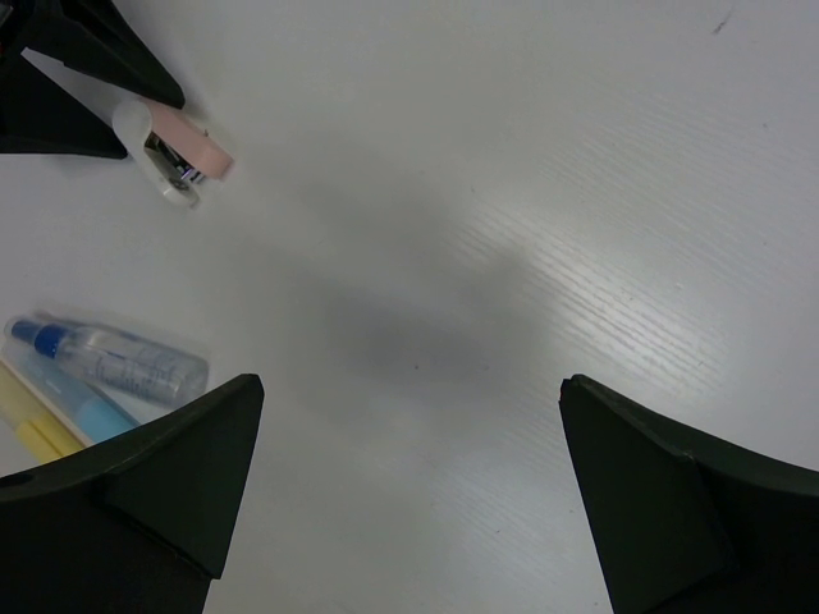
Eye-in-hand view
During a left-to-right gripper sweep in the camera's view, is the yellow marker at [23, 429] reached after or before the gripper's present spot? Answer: Before.
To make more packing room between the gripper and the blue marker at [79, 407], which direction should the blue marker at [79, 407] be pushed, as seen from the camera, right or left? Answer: Left.
